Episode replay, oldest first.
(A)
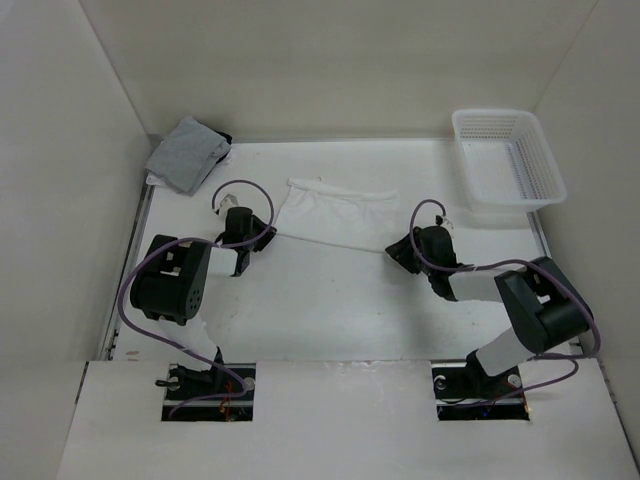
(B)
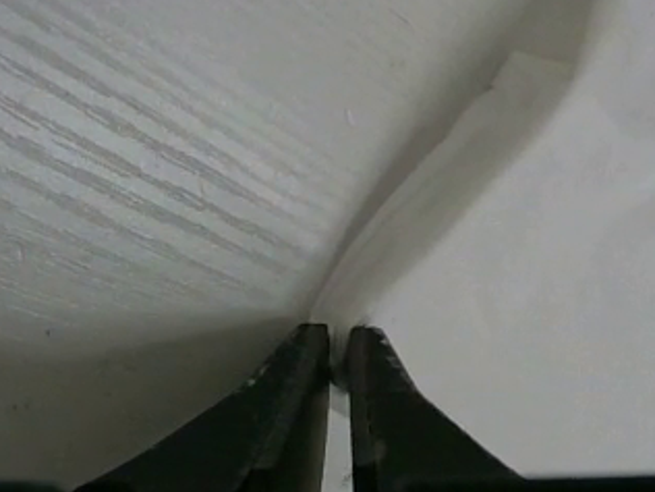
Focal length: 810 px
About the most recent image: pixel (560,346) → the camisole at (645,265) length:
41mm.
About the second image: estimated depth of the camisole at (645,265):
225mm.
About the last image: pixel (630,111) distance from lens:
203mm.
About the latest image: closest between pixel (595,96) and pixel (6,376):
Pixel (6,376).
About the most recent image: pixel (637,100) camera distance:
204mm.
